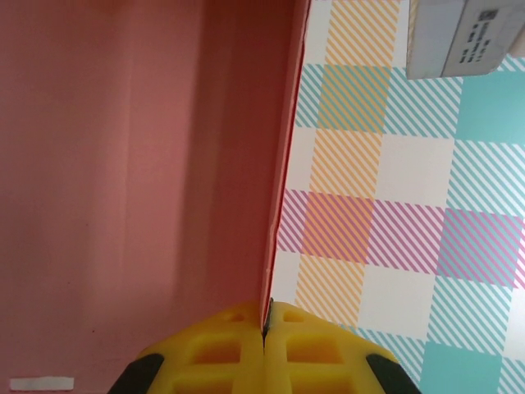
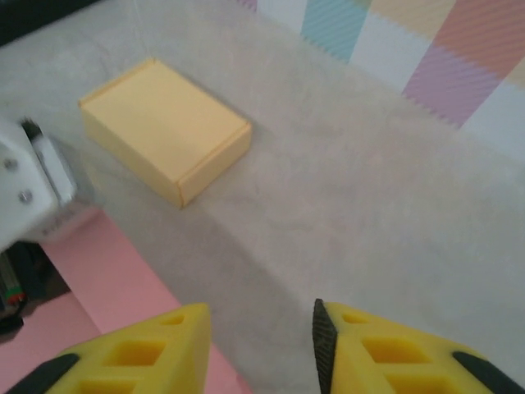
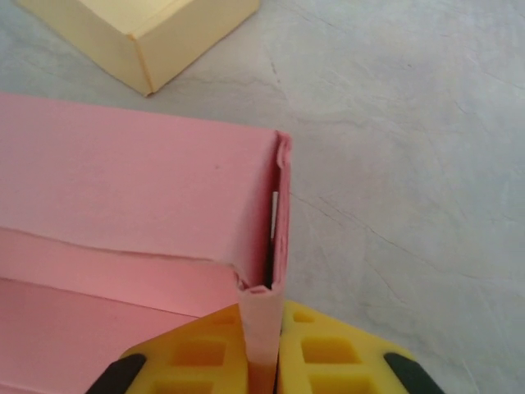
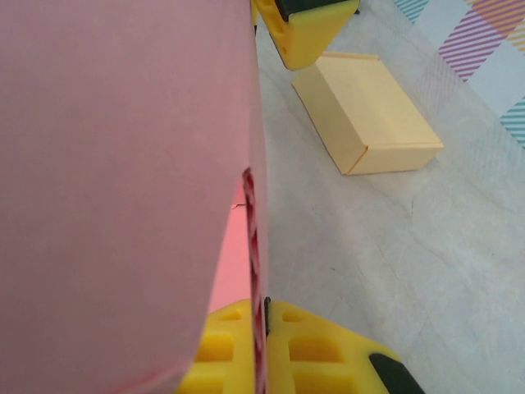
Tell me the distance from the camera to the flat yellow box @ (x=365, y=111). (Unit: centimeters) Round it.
33cm
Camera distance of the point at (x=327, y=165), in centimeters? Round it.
33cm
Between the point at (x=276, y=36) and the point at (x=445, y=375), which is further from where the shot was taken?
the point at (x=445, y=375)
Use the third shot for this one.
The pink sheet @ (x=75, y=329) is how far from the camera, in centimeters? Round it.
14cm
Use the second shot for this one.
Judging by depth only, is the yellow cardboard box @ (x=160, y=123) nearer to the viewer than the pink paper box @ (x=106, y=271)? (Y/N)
N
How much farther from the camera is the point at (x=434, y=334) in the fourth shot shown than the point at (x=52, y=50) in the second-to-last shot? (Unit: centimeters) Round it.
5cm
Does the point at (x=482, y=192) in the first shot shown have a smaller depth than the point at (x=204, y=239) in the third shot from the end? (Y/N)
N
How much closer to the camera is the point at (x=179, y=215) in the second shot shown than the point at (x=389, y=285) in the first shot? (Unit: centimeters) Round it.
10cm
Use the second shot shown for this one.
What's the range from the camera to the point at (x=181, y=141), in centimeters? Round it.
32cm
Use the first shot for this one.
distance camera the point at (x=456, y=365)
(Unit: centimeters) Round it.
41cm
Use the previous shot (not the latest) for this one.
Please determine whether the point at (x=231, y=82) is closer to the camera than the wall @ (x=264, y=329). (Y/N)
N
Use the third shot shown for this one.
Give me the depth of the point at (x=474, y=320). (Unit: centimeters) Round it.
16cm
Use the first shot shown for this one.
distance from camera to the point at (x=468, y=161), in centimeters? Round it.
40cm
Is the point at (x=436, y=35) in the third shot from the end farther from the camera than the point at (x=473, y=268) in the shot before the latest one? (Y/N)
Y
